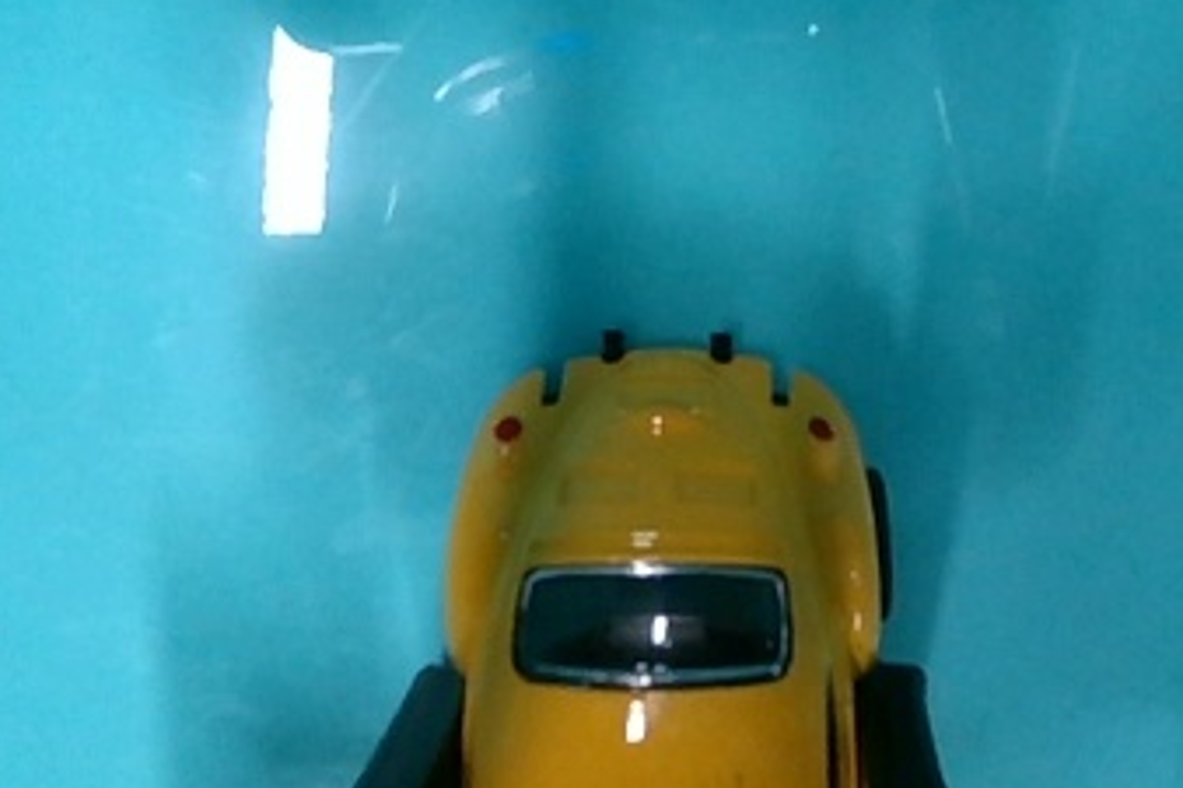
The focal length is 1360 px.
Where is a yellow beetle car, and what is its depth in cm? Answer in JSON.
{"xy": [659, 670], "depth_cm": 12.6}
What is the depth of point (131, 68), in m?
0.148
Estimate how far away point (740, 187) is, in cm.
15.7
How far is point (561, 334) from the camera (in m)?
0.158
